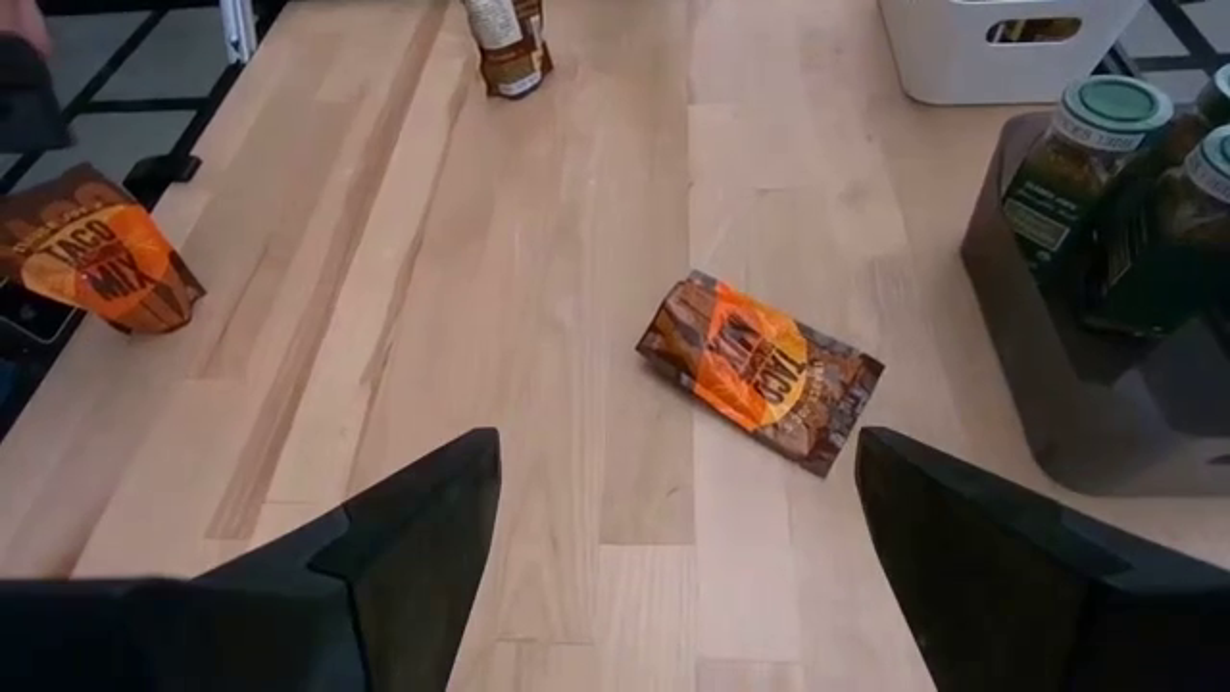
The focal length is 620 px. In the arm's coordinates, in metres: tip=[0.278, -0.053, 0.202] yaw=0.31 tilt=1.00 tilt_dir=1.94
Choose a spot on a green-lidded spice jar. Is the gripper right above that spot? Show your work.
Green-lidded spice jar: at (1159, 270)
Going straight down, the gripper lands at: (686, 666)
Offset right in the image ≈ 0.238 m
Offset up in the image ≈ 0.158 m
Image right, in the arm's axes = (cos(yaw), sin(yaw)) = (cos(0.31), sin(0.31)) = (0.952, 0.305)
Image up, in the arm's axes = (-sin(yaw), cos(yaw)) = (-0.305, 0.952)
Move = offset right * image right + offset up * image up = 0.238 * (0.952, 0.305) + 0.158 * (-0.305, 0.952) = (0.178, 0.223) m
Target = tip + move = (0.278, -0.053) + (0.178, 0.223) = (0.456, 0.170) m
Distance to move = sqrt(0.178^2 + 0.223^2) = 0.285 m
Lined up (within 0.02 m)? 0.285 >= 0.02, so no
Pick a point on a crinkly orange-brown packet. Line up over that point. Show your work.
Crinkly orange-brown packet: at (87, 252)
Going straight down, the gripper lands at: (686, 666)
Offset right in the image ≈ -0.331 m
Offset up in the image ≈ 0.206 m
Image right, in the arm's axes = (cos(yaw), sin(yaw)) = (cos(0.31), sin(0.31)) = (0.952, 0.305)
Image up, in the arm's axes = (-sin(yaw), cos(yaw)) = (-0.305, 0.952)
Move = offset right * image right + offset up * image up = -0.331 * (0.952, 0.305) + 0.206 * (-0.305, 0.952) = (-0.378, 0.095) m
Target = tip + move = (0.278, -0.053) + (-0.378, 0.095) = (-0.100, 0.042) m
Distance to move = sqrt((-0.378)^2 + 0.095^2) = 0.390 m
Lined up before the move (within 0.02 m)? 0.390 >= 0.02, so no
